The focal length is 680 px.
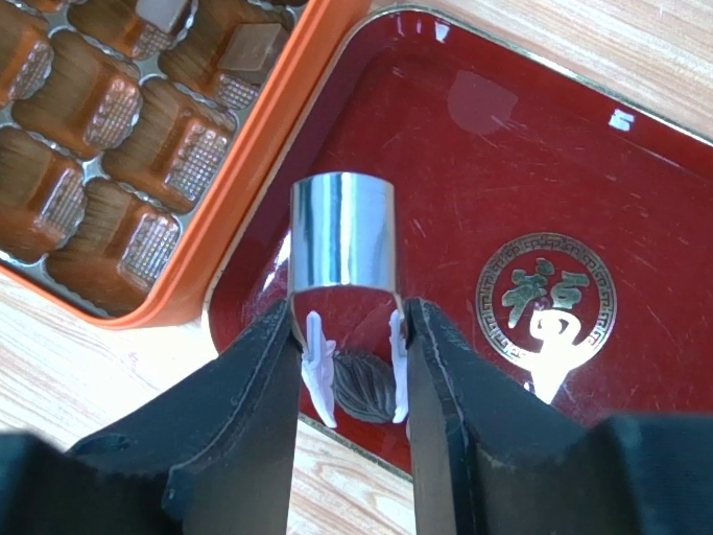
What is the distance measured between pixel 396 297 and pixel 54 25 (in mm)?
192

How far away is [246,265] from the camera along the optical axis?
278mm

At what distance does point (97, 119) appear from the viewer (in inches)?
11.24

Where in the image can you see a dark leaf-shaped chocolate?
[364,381]

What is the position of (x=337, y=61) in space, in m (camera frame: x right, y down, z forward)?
(-0.008, -0.083, 0.267)

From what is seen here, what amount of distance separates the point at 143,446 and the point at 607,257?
0.235 m

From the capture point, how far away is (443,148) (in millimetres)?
280

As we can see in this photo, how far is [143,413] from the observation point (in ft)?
0.284

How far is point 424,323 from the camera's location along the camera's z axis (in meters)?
0.124

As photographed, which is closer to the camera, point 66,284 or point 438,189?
point 66,284

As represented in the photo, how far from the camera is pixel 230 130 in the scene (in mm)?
276

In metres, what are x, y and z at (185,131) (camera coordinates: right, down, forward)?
(-0.072, -0.057, 0.278)

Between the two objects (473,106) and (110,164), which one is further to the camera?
(473,106)

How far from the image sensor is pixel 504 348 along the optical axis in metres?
0.273

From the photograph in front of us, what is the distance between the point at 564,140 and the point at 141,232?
178 millimetres

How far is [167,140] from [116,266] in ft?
0.185

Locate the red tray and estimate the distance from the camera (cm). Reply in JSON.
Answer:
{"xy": [711, 259], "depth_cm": 26.6}

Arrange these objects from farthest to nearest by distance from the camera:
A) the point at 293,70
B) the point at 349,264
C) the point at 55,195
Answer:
the point at 55,195 > the point at 293,70 > the point at 349,264

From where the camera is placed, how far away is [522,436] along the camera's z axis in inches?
2.97
